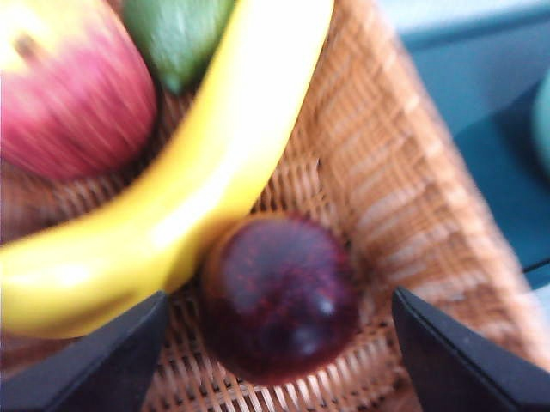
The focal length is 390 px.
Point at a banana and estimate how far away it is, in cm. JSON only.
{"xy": [73, 275], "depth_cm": 12.3}
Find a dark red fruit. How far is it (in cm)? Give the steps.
Position in the image: (278, 296)
Edge pixels: (256, 216), (294, 378)
Apparent size = √((294 − 256)² + (378 − 216)²) = 166 px
Physical size ≈ 5.3 cm
Distance = focal length × physical size / apparent size = 390 × 5.3 / 166 = 12.5 cm
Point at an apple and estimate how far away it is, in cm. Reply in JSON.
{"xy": [79, 100], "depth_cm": 13.4}
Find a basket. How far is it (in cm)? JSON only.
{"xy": [371, 165], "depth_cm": 17.3}
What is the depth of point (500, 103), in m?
0.234
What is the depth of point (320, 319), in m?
0.121
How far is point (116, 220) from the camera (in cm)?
13.7
